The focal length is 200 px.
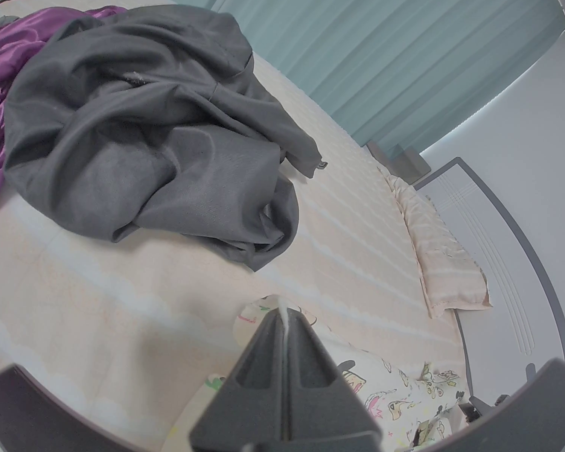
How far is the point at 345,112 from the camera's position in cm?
115.6

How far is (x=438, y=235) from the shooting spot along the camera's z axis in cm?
66.6

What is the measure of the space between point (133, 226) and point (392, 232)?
615mm

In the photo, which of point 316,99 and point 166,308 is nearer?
point 166,308

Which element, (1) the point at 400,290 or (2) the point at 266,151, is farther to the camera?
(1) the point at 400,290

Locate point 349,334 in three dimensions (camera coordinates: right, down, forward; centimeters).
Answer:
(8.3, 13.9, 22.3)

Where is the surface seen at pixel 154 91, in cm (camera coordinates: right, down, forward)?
(-8.1, -8.2, 9.1)

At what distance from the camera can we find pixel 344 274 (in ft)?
0.917

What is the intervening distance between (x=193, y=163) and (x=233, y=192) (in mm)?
36

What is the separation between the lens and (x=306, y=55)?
909 mm

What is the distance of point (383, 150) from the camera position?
4.371 ft

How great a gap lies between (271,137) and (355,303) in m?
0.246

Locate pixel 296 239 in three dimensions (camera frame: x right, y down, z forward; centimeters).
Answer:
(1.8, 1.7, 24.9)

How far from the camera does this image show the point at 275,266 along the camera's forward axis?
0.206 m

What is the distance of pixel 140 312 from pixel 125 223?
0.203 ft

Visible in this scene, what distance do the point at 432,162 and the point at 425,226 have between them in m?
0.848

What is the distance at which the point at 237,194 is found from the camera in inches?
5.17

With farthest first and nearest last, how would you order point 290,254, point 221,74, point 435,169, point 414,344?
point 435,169 > point 414,344 > point 290,254 > point 221,74

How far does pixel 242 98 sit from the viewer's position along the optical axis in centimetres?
15.5

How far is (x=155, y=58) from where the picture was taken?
0.103 meters

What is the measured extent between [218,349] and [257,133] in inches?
7.75

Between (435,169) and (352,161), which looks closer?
(352,161)

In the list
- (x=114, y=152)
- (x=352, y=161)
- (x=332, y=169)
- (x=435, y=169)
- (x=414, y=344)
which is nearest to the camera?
(x=114, y=152)
